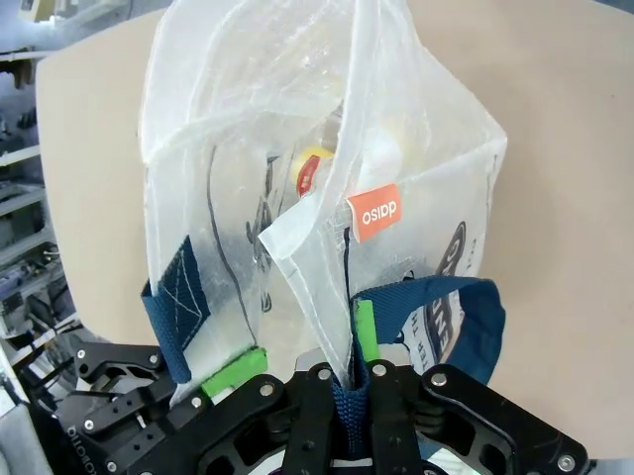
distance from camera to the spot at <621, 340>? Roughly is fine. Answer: 311 millimetres
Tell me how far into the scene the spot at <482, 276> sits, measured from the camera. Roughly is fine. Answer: 353 millimetres
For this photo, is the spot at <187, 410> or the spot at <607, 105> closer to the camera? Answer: the spot at <187, 410>
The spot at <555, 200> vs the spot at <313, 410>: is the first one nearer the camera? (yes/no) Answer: no
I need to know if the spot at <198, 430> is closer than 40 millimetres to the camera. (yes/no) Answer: no
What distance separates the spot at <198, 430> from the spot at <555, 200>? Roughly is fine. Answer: 360 millimetres
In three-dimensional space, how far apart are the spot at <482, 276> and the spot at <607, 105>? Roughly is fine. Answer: 228 millimetres
